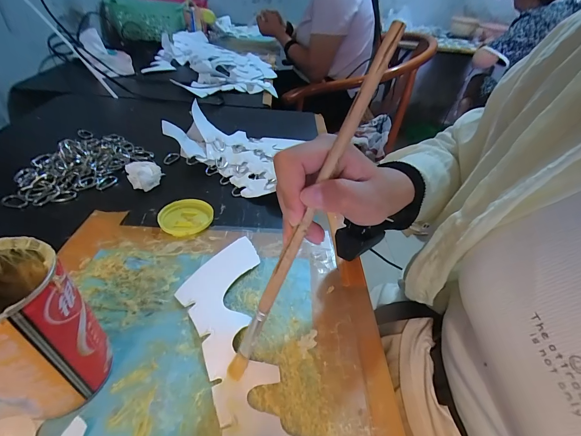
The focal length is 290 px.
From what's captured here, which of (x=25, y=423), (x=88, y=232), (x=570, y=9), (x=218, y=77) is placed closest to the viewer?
(x=25, y=423)

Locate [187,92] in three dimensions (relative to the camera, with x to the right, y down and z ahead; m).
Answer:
(-0.250, -0.302, 0.698)

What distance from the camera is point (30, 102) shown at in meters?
0.659

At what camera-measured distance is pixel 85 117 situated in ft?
2.276

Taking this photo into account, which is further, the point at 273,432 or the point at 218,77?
the point at 218,77

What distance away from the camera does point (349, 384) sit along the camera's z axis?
0.799 feet

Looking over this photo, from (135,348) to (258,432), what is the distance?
0.416 feet

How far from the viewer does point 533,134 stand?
0.650ft

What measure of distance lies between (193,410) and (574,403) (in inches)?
9.39

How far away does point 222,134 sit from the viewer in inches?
19.79

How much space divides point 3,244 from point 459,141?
402 millimetres

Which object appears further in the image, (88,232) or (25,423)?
(88,232)

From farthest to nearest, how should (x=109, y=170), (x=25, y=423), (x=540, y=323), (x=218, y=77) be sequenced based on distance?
(x=218, y=77), (x=109, y=170), (x=25, y=423), (x=540, y=323)

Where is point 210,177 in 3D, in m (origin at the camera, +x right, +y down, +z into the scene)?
(-0.123, -0.063, 0.447)

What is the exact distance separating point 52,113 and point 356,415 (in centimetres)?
86.6

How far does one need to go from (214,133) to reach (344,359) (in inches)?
15.47

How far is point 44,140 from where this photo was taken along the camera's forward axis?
0.727 m

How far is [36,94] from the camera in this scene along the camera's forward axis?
647 mm

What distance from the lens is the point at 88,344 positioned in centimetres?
20.1

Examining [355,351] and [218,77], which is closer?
[355,351]

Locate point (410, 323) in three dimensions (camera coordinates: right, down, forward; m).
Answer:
(0.152, 0.134, 0.368)

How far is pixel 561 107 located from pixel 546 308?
0.413ft

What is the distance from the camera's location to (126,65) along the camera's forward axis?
0.751 m
